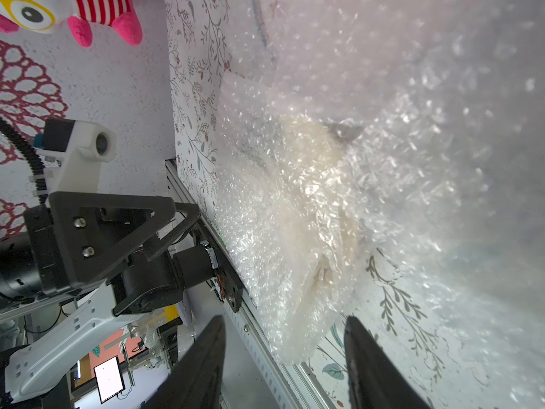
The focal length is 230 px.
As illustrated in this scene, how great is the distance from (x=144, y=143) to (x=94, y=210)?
477 millimetres

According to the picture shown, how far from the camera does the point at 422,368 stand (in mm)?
149

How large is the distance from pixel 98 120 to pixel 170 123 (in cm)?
14.2

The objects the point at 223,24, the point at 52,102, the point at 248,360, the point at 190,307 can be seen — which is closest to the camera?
the point at 223,24

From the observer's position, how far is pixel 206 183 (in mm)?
407

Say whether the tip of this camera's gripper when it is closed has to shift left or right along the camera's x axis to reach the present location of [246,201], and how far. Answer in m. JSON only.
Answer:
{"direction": "left", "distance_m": 0.031}

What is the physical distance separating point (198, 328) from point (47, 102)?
648 mm

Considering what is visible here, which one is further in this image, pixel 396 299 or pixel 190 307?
pixel 190 307

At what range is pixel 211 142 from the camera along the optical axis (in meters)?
0.353

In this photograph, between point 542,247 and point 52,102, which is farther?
point 52,102

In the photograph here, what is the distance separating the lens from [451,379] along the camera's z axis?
0.135 meters

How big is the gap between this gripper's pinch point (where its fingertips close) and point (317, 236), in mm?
65

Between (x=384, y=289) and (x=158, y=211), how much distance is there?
176mm

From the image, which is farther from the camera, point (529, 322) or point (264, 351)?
point (264, 351)

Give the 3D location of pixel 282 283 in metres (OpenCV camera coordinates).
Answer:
(0.008, 0.056, 0.175)

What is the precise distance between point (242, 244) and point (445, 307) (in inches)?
6.64

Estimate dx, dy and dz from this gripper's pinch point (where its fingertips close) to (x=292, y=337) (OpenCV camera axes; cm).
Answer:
(1.0, 4.4, 7.7)

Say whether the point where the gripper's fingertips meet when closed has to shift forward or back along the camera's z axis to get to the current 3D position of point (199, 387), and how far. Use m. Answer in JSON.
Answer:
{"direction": "back", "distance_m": 0.025}

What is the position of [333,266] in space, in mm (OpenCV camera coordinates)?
(39, 37, 144)

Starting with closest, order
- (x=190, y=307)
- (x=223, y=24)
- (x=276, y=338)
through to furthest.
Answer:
(x=276, y=338), (x=223, y=24), (x=190, y=307)

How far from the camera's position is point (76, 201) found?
160mm

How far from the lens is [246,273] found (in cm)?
22.9

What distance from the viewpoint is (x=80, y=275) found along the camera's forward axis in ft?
0.492

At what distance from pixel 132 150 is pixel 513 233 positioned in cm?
66.7

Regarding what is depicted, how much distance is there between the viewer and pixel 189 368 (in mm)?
69

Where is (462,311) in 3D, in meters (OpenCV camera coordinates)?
(0.106, 0.055, 0.122)

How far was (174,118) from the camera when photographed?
0.475 metres
